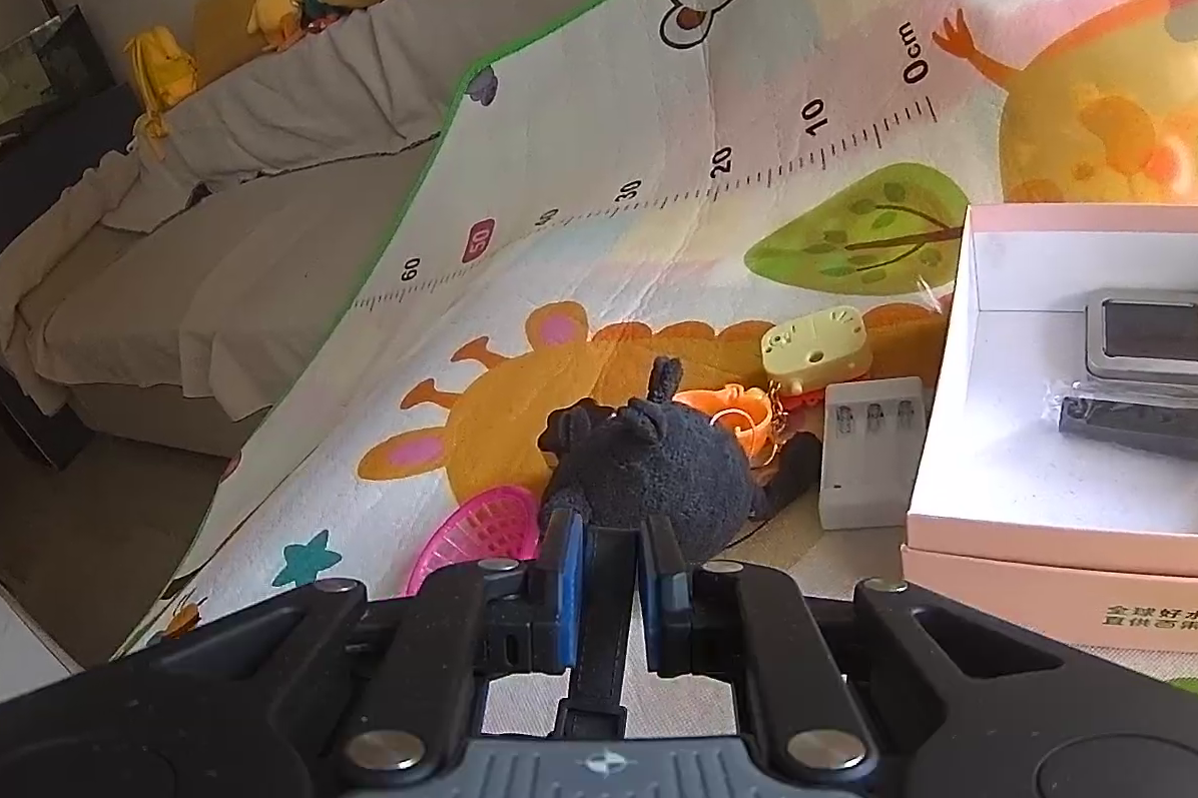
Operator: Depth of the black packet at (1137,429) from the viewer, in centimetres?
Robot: around 26.0 centimetres
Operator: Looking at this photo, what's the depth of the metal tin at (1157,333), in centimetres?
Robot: around 29.0 centimetres
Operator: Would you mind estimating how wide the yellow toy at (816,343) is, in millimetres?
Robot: around 56 millimetres
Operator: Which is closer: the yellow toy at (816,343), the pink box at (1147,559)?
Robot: the pink box
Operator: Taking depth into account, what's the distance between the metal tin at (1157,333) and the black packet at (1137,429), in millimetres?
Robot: around 65 millimetres
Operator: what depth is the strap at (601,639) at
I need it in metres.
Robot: around 0.114 metres
